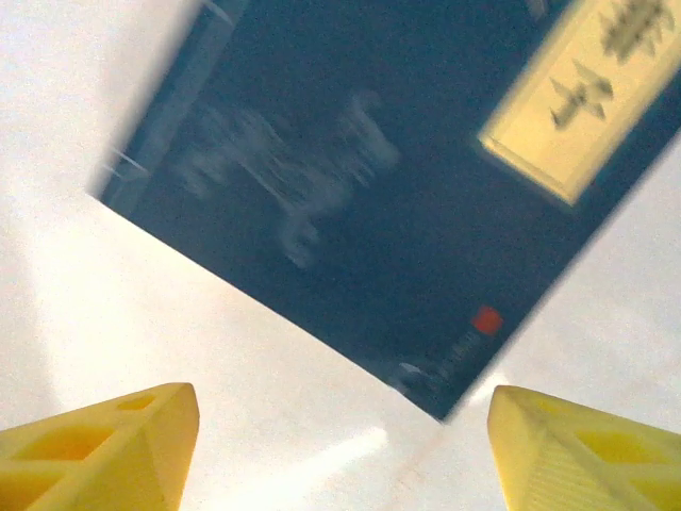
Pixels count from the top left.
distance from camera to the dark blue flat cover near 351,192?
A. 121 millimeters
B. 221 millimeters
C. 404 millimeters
A. 121 millimeters
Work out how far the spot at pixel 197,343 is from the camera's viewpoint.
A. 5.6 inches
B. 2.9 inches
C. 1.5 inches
A. 5.6 inches
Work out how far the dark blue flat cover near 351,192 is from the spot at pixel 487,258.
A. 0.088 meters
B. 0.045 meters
B. 0.045 meters
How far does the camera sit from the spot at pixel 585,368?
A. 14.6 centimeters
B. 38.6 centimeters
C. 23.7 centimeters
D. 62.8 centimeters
A. 14.6 centimeters
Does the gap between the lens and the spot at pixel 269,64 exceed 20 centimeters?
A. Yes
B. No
B. No
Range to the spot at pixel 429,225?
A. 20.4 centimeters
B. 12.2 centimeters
B. 12.2 centimeters
